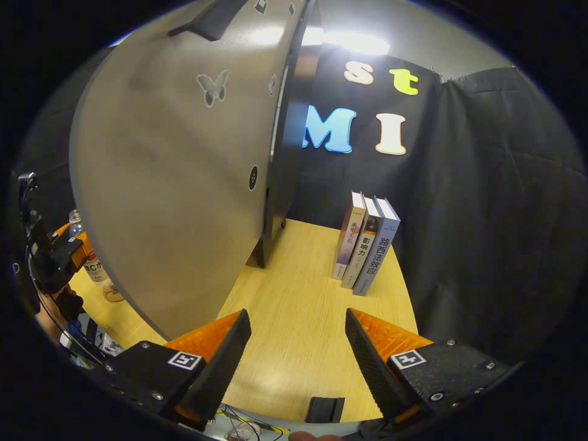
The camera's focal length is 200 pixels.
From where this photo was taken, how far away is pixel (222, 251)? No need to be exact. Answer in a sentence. Pixel (222, 251) appears at a camera distance of 237 mm.
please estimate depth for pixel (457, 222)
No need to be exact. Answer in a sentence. The distance from the camera to pixel (457, 222) is 566 mm.
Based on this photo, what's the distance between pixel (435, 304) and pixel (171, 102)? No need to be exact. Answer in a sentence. The estimated distance from pixel (171, 102) to pixel (435, 304) is 947 mm.
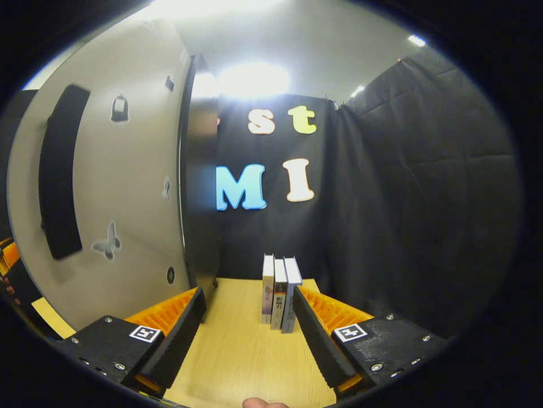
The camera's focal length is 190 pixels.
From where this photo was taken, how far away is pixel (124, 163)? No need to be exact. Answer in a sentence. Pixel (124, 163) appears at a camera distance of 167 mm.
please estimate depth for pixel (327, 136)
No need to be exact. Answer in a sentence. The distance from the camera to pixel (327, 136) is 1078 mm.
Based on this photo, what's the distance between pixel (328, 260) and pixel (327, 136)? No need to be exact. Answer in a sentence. The estimated distance from pixel (327, 136) to pixel (328, 260) is 862 mm.
